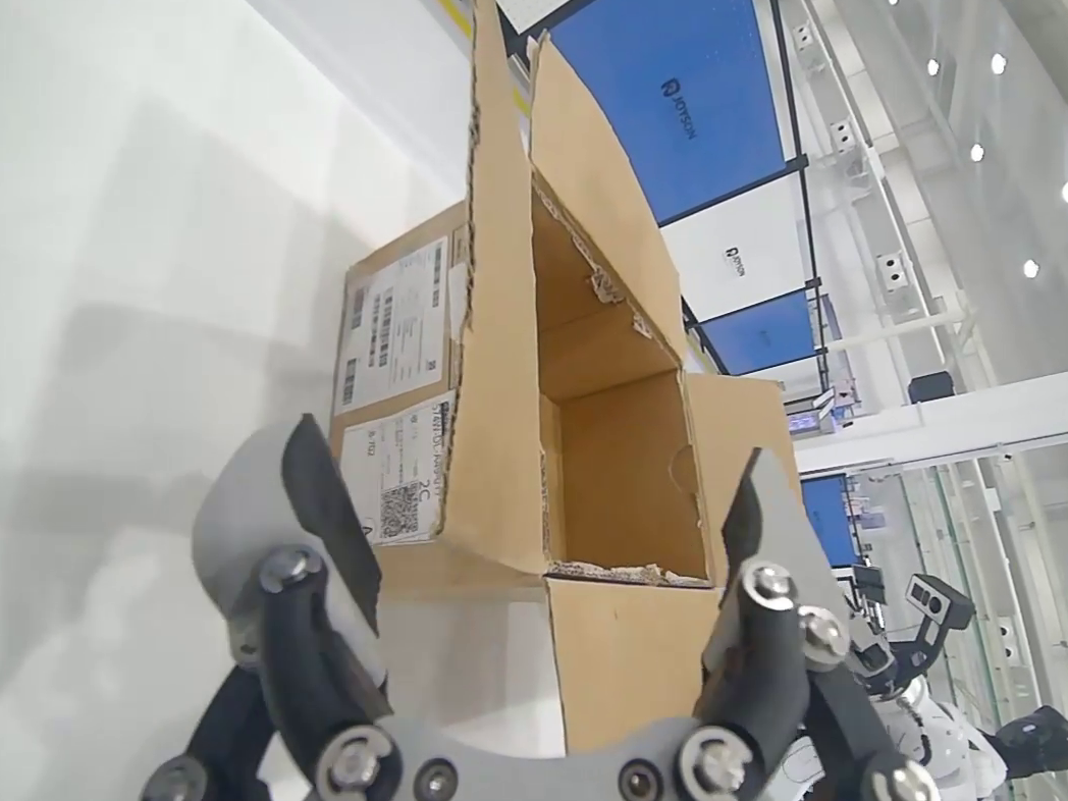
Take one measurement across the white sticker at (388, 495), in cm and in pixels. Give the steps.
True size ≈ 7.3 cm
Endpoints: (383, 544), (398, 415)
Size in the image = sqrt((398 - 383)^2 + (544 - 415)^2) = 130 px
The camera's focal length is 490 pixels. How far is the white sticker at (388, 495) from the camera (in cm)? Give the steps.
Distance from the camera = focal length * true size / size in the image = 490 * 7.3 / 130 = 27.5 cm
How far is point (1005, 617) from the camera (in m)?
5.886
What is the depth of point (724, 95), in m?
2.365
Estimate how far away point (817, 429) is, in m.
6.204
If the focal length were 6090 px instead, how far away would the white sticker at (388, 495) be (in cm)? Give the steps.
Distance from the camera = focal length * true size / size in the image = 6090 * 7.3 / 130 = 342.0 cm
